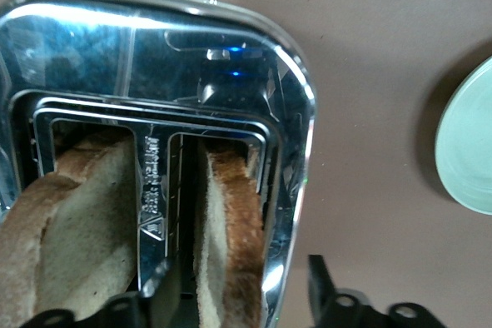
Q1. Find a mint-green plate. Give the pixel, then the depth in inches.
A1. <486, 141>, 13.6 inches

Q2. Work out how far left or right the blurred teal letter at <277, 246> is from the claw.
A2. Not in view

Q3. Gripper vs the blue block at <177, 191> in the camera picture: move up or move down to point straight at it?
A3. No blue block in this image

